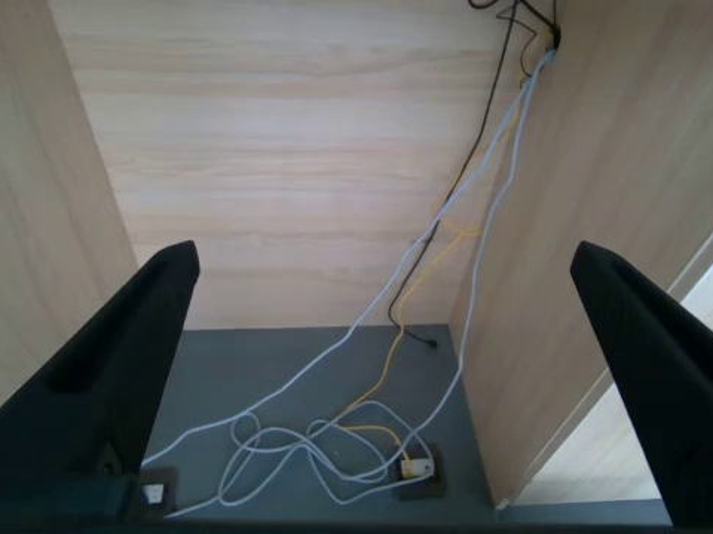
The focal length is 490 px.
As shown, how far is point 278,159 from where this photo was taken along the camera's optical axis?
0.934m

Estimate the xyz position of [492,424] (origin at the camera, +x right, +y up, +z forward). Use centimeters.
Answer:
(28.0, -32.7, 103.4)

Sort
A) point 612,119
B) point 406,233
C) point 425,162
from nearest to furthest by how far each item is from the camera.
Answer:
point 612,119, point 425,162, point 406,233

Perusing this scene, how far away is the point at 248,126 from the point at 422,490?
0.791m

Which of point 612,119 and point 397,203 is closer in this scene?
point 612,119

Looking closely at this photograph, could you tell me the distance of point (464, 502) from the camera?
3.366 feet

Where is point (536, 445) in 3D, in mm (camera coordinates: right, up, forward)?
(306, -305, 852)

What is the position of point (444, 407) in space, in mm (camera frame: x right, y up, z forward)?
(203, -324, 1153)

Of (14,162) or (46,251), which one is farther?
(46,251)

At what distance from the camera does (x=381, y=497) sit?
101.9 cm

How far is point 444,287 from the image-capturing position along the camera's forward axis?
121.6 cm

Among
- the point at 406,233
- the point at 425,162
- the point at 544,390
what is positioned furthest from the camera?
the point at 406,233

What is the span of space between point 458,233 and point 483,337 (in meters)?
0.229

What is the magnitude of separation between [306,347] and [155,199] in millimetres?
494

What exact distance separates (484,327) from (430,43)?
570mm

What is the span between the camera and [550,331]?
0.806 metres

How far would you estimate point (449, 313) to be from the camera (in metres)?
1.289

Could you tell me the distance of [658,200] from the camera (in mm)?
575

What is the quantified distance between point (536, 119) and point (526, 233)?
19.1 cm

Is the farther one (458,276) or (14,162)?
(458,276)

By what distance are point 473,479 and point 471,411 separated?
0.486 feet

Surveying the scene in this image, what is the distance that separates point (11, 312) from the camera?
24.56 inches

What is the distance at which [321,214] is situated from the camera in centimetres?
103.1
